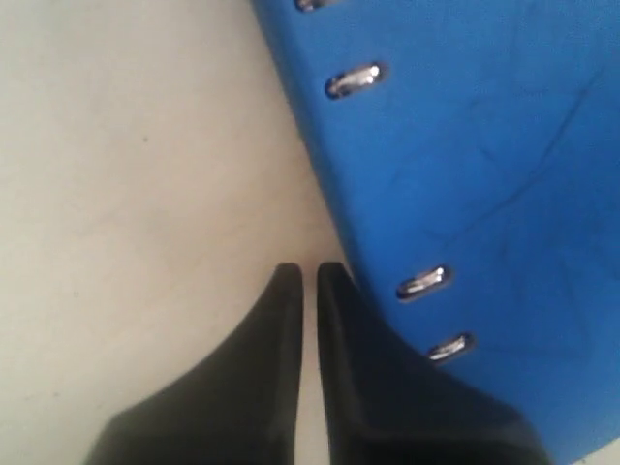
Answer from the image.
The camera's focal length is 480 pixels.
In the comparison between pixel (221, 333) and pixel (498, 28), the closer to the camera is pixel (498, 28).
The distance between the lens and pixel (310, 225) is 13.5 centimetres.
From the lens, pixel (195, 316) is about 13.5 centimetres away.
